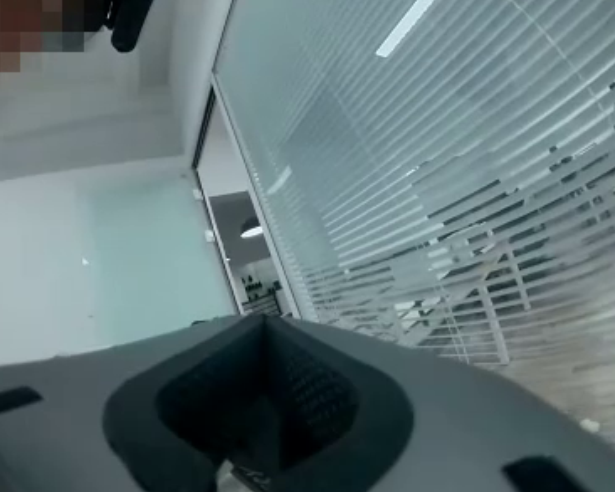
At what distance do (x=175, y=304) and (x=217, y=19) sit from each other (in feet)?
5.603

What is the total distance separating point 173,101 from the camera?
1844 mm

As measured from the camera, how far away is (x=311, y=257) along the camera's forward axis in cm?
82.5

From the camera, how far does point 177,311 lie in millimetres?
1582

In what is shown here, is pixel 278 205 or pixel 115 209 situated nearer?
pixel 278 205

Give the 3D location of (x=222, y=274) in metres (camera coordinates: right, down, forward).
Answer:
(-0.599, 0.218, 1.772)

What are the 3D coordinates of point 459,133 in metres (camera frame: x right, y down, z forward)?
(0.258, -0.173, 0.373)

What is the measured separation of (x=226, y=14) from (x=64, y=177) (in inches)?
67.74

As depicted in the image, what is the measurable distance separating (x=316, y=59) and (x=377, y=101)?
22.2 centimetres

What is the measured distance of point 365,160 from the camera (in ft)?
1.784

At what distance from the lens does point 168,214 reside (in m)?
1.680

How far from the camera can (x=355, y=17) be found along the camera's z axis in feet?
1.366

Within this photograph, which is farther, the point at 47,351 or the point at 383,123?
the point at 47,351

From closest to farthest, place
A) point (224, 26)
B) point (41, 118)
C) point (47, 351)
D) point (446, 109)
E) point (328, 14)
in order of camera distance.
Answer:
point (446, 109)
point (328, 14)
point (224, 26)
point (47, 351)
point (41, 118)

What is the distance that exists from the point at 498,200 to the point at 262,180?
2.521 feet

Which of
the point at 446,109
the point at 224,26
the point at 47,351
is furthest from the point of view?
the point at 47,351

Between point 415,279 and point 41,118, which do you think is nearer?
point 415,279

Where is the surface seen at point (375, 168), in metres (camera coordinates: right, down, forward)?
(0.150, -0.162, 0.532)

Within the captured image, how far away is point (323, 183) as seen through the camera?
67.9 centimetres

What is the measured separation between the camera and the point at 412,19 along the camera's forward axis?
34.0 centimetres

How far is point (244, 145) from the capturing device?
3.238 feet

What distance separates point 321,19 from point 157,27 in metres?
1.955

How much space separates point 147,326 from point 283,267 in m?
1.166
